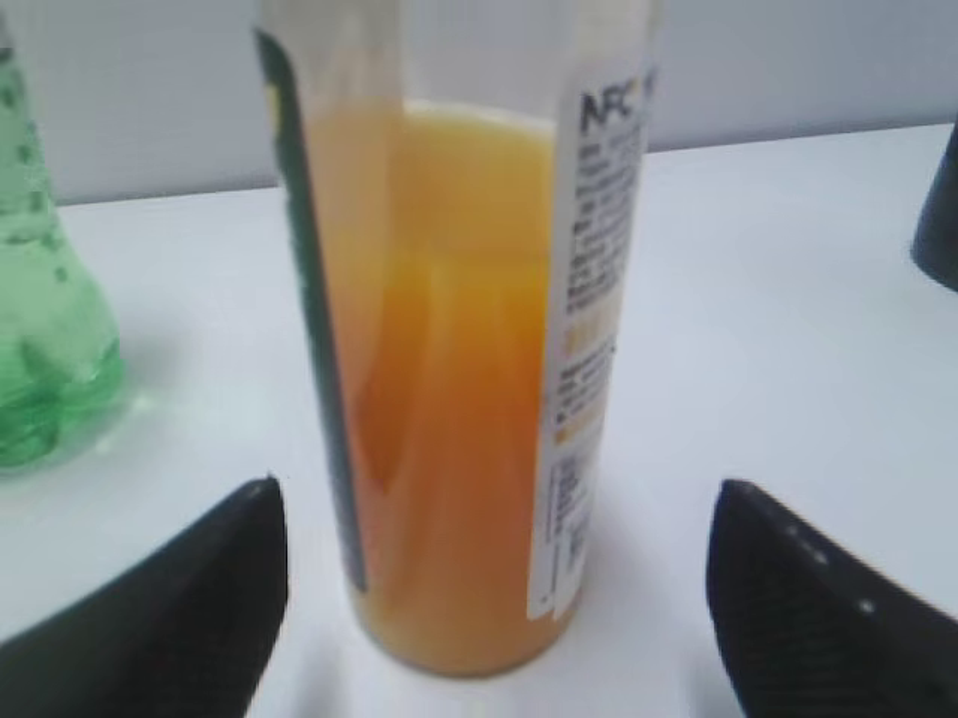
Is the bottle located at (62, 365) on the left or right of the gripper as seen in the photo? Left
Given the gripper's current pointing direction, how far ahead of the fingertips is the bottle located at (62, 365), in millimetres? ~58 millimetres
